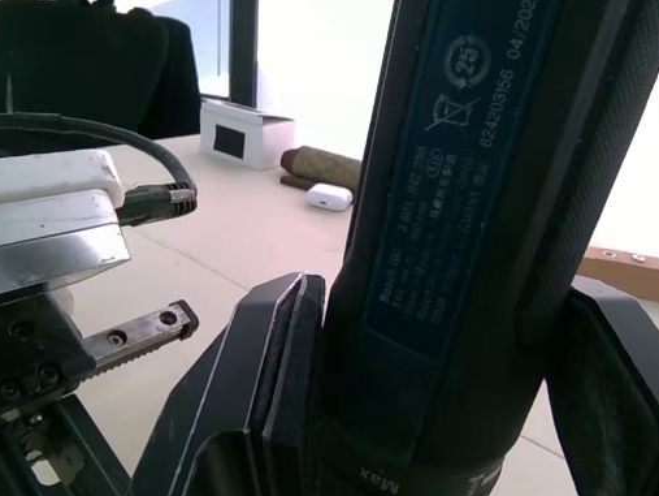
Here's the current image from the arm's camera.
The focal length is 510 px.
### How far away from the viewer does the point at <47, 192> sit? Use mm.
114 millimetres

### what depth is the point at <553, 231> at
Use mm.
64 millimetres

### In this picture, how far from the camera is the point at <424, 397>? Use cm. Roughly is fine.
7 centimetres

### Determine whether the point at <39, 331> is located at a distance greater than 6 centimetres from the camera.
yes

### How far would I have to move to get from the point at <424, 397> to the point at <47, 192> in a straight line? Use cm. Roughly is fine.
9 centimetres

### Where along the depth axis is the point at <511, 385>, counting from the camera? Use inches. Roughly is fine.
3 inches

